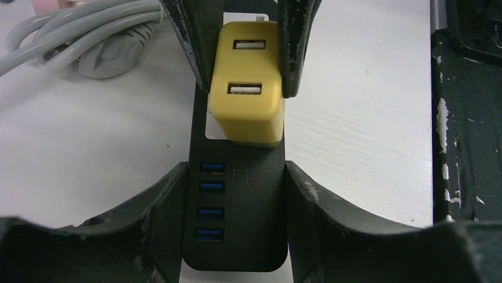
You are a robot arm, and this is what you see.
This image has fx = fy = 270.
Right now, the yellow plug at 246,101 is 2.5 in from the gripper tips.
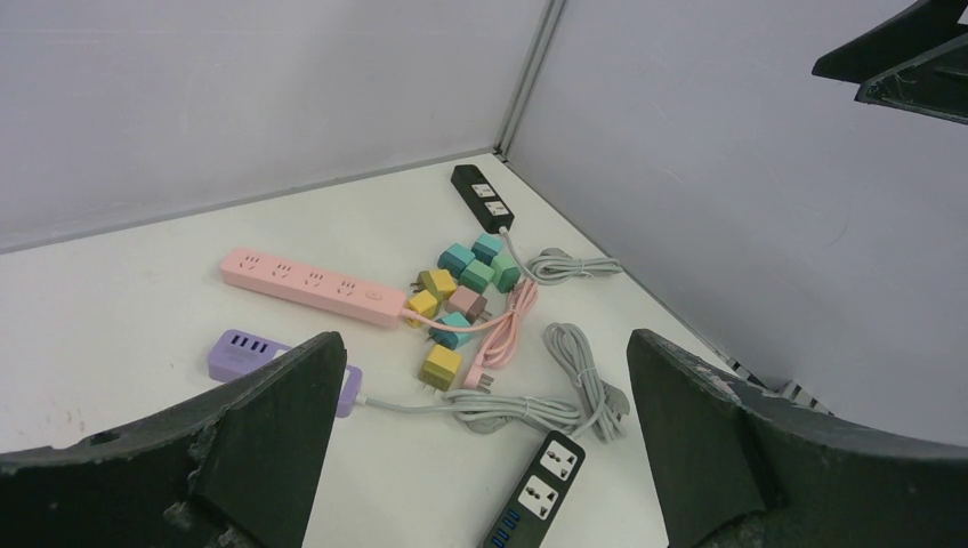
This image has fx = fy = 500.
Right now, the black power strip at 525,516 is 16.3 in from the gripper tips.
